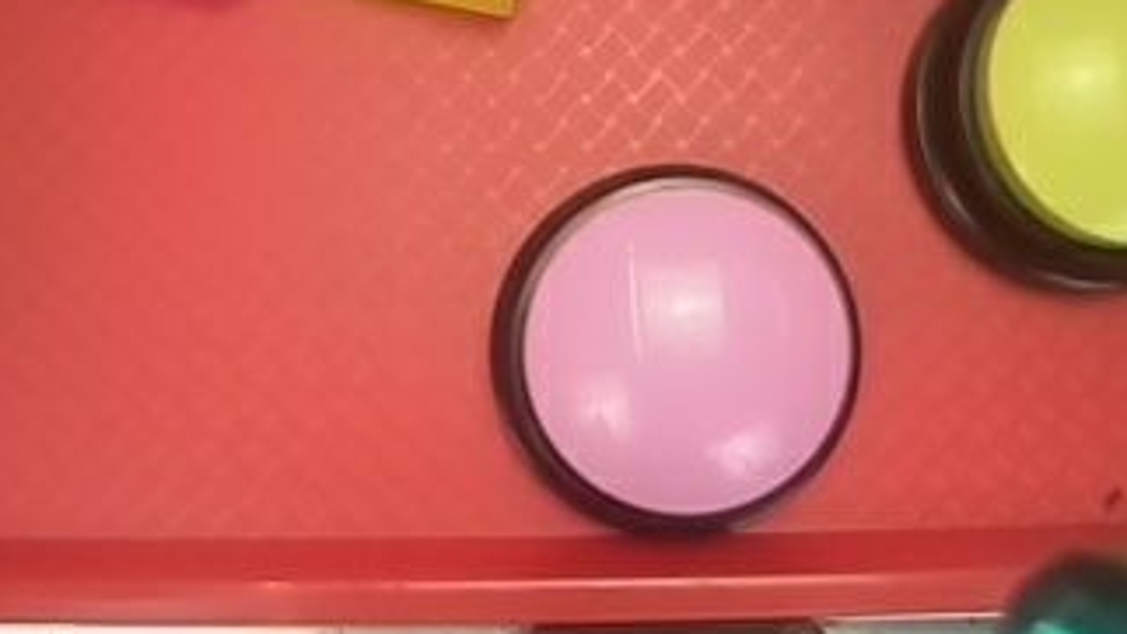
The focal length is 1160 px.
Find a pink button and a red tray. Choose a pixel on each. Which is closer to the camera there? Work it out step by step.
Pink button: at (677, 348), depth ~ 25.0 cm
Red tray: at (148, 348), depth ~ 28.4 cm
Comparison: 25.0 < 28.4
Closer: pink button
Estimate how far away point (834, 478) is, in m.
0.284
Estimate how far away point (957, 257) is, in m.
0.285
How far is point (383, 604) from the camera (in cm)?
26.8
